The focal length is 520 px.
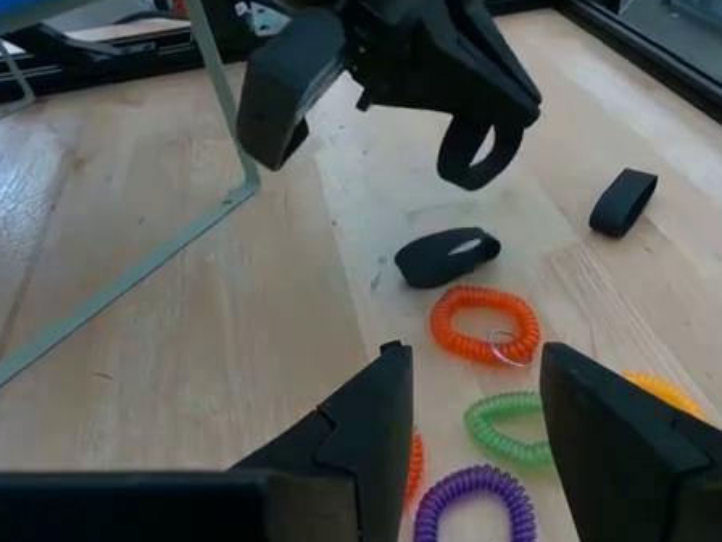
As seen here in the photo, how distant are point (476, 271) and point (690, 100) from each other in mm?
260

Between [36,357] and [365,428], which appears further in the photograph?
[36,357]

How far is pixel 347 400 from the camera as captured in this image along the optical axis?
0.252 ft

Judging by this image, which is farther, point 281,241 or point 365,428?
point 281,241

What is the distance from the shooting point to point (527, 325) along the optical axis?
25.3 centimetres

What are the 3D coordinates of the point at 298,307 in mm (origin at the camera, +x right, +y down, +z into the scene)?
(-33, 20, 293)

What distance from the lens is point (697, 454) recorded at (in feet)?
0.185

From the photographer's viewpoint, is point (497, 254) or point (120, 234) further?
point (120, 234)

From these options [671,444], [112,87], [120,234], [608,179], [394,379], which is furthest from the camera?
[112,87]

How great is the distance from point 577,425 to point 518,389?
0.161 meters

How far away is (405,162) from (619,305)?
188 mm

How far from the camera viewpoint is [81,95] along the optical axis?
0.543 metres

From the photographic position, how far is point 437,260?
0.928 feet

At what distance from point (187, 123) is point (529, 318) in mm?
353

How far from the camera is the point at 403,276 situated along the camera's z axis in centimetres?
29.0

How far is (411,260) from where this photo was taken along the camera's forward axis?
0.943 ft

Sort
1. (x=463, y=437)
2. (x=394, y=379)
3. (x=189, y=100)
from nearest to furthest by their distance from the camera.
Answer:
(x=394, y=379), (x=463, y=437), (x=189, y=100)

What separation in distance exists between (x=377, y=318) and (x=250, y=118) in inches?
5.13

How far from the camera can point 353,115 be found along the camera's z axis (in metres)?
0.445

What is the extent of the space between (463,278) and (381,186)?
0.349ft

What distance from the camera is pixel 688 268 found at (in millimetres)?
268

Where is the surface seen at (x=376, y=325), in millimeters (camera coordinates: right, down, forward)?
(9, 28, 275)

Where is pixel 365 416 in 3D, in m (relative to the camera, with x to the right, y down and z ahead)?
(0.001, 0.020, 0.072)
